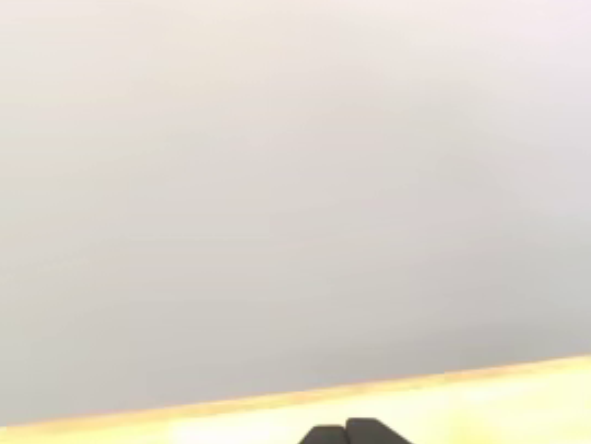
So how far away from us is point (482,77) in this picture?
A: 238.4 inches
B: 40.4 inches
C: 132.0 inches
D: 73.1 inches
Answer: B
Next: point (535,64) or point (508,442), which is closer to the camera?
A: point (535,64)
B: point (508,442)
Answer: B
Going by depth from the camera, is point (184,412) the nearer one relative to point (294,232)?
A: No
B: Yes
Answer: B
Give the 3D distance separating point (184,412) and point (294,232).
A: 13.9 inches
B: 21.6 inches
Answer: B
